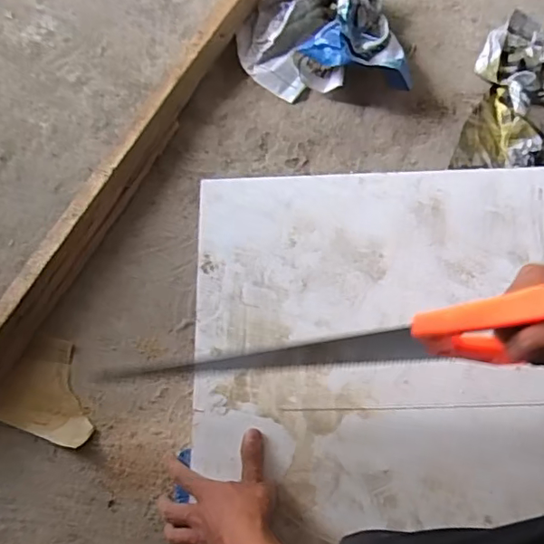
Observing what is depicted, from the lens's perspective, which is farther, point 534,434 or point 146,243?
point 146,243

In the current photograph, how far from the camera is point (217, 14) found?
0.78 meters

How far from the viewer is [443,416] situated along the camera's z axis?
0.50 meters

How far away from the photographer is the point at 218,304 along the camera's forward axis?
57.1 cm

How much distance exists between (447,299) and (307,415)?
0.20 m

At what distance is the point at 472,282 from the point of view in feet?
1.79

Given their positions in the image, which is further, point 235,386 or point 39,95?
point 39,95

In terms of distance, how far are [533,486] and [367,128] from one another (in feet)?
1.67

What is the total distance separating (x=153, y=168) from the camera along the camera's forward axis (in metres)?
0.75

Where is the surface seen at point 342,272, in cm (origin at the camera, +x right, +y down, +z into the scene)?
(8.0, 0.3, 56.8)

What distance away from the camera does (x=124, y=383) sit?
25.47 inches

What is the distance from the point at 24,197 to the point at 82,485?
0.40m

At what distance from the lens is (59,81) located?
0.82 metres

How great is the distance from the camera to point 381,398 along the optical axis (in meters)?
0.51

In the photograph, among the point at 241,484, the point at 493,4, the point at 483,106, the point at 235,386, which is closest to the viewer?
the point at 241,484

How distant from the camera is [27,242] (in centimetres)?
73.3

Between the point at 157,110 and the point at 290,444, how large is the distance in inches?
18.82

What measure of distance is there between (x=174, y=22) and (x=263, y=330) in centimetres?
53.0

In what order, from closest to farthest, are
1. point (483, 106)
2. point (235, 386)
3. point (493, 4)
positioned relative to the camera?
point (235, 386), point (483, 106), point (493, 4)

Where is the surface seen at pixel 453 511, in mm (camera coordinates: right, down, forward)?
(178, 236, 465)

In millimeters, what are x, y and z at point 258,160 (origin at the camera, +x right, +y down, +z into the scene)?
(-15, -149, 736)

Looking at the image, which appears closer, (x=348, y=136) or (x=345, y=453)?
(x=345, y=453)

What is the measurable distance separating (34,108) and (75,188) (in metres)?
0.15
